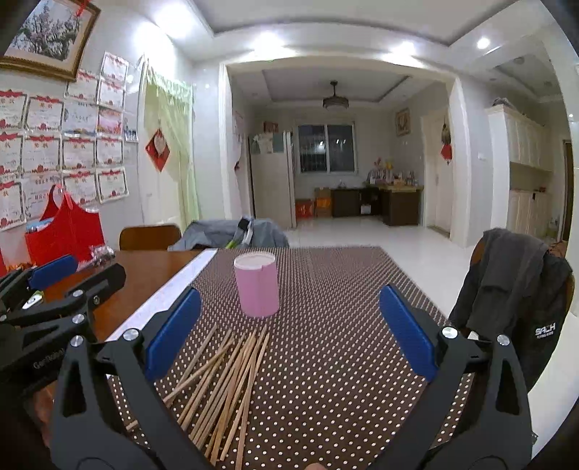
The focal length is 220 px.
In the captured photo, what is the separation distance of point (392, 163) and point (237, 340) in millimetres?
5123

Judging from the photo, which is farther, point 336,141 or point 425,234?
point 336,141

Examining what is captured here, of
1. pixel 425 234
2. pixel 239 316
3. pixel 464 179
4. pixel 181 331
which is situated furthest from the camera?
pixel 425 234

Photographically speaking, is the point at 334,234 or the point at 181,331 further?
the point at 334,234

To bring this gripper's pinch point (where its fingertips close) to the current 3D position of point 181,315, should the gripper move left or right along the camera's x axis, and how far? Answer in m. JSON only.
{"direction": "left", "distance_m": 0.049}

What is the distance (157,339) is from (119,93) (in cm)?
171.3

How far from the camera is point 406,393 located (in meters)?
0.195

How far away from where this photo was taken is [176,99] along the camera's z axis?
1.759 meters

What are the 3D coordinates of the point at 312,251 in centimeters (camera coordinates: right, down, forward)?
(8.4, 9.0, 76.7)

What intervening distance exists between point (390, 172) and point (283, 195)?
8.216 feet

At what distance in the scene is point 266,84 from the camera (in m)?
3.322

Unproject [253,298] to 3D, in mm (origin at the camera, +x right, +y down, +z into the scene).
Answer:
(-66, 138, 404)

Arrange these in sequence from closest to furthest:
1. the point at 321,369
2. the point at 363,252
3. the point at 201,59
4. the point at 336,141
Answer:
the point at 321,369 < the point at 363,252 < the point at 201,59 < the point at 336,141

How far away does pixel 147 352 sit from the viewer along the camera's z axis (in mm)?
59

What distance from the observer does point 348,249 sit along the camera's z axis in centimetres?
75.8

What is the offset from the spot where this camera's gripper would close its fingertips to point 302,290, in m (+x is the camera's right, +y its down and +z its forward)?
(0.032, 0.116, 0.378)

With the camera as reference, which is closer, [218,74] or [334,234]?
[218,74]

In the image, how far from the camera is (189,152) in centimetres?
220.3

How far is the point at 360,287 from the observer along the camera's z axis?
0.494m

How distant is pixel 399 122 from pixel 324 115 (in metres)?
1.666

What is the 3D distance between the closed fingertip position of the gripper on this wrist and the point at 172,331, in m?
0.073

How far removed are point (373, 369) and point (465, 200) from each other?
10.101 ft

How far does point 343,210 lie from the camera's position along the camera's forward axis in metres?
4.660

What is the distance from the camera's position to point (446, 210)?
3021mm

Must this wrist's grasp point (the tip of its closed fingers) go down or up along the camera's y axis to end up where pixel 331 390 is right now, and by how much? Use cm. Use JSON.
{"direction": "down", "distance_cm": 17.8}

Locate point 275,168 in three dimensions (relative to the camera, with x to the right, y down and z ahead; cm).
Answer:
(-22.8, -97.6, 378.7)

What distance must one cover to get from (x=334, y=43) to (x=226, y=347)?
2.800 m
